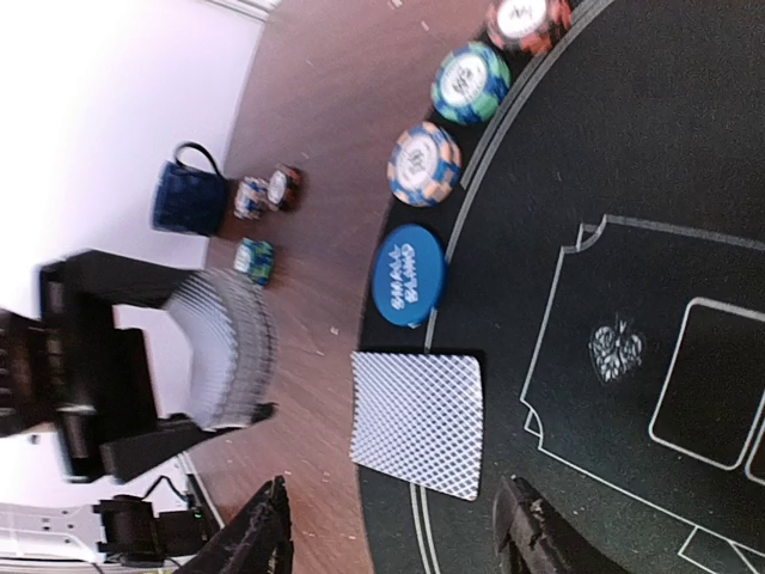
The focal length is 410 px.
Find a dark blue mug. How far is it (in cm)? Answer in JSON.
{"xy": [193, 196], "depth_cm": 44.2}
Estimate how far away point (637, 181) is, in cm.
11.7
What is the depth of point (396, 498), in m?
0.187
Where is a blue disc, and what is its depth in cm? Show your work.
Location: (410, 262)
Edges: (400, 325), (418, 225)
Apparent span = √((418 - 400)² + (325 - 225)²) = 102 px
True span ≈ 4.9 cm
Distance = focal length · true span / apparent span = 410 · 4.9 / 102 = 19.7 cm
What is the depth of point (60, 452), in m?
0.125
